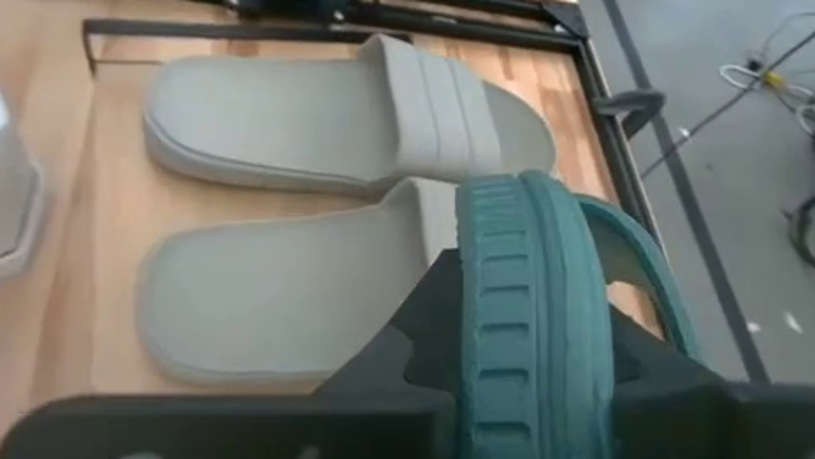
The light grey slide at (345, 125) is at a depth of 35.0cm.
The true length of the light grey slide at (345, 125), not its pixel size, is 23.8cm.
